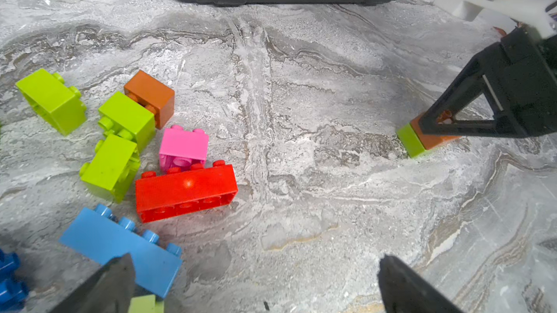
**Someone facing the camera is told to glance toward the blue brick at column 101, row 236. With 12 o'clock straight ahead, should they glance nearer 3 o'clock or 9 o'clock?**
3 o'clock.

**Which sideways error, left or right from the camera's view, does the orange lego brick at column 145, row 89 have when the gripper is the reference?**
Left.

